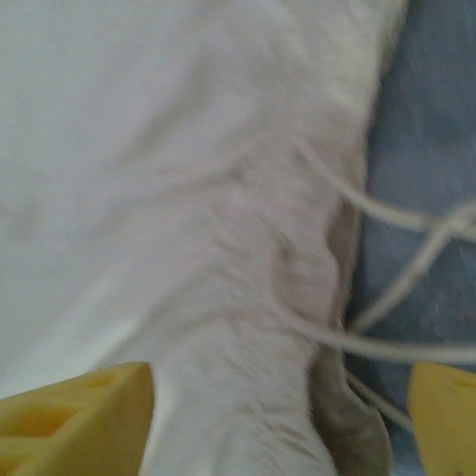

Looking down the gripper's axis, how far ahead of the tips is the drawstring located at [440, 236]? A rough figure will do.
about 84 millimeters
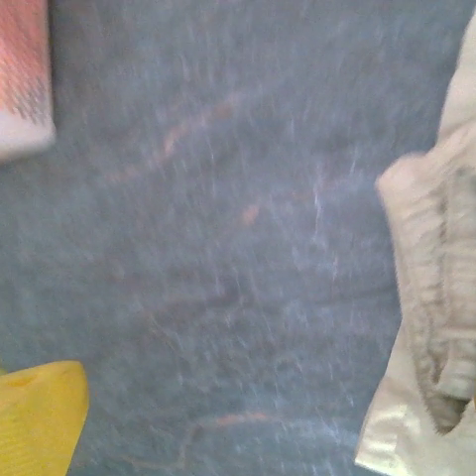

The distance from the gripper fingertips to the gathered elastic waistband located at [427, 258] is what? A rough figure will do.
about 159 millimeters
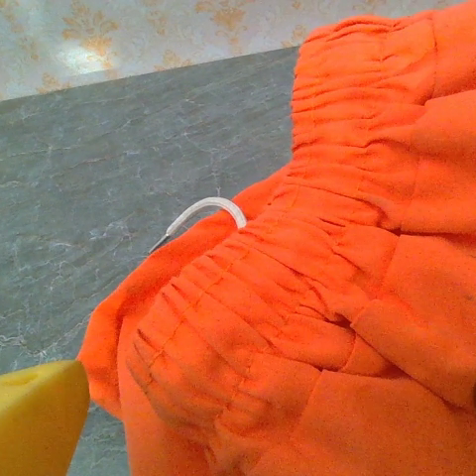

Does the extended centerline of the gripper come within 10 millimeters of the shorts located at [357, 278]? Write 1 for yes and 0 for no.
0
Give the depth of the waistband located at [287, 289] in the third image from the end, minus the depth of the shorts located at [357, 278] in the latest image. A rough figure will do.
72 millimeters
